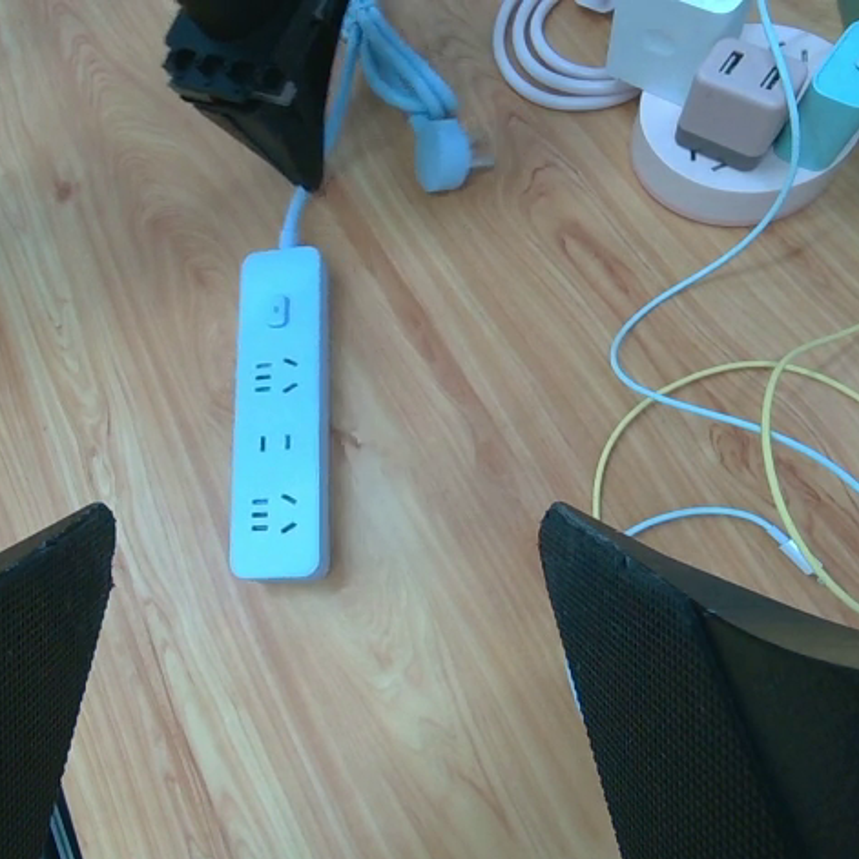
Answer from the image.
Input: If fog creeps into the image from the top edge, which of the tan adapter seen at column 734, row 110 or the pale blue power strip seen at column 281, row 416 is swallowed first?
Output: the tan adapter
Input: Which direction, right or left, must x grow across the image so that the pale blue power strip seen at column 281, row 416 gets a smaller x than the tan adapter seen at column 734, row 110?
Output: right
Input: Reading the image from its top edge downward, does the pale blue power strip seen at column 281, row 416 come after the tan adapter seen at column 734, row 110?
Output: yes
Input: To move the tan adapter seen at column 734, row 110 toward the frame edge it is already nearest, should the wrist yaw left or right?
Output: left
